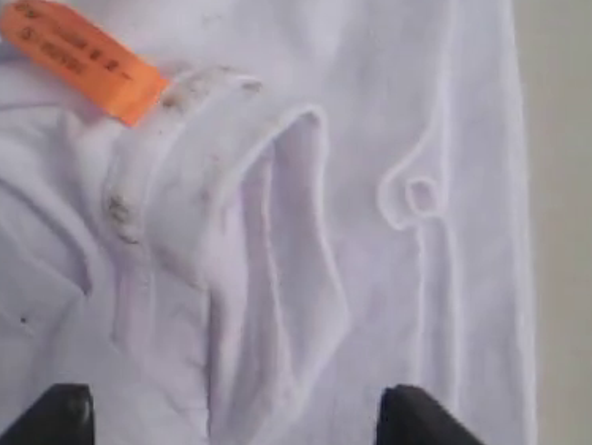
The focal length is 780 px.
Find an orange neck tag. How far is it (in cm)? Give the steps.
Position in the image: (54, 35)
Opposite edges: (61, 79), (97, 28)
Size in the image = sqrt((97 - 61)**2 + (79 - 28)**2) = 62 px
True size ~ 1.5 cm
Distance = focal length * true size / size in the image = 780 * 1.5 / 62 = 18.9 cm
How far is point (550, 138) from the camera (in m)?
0.180
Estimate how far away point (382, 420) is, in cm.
11.3
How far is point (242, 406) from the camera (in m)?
0.196
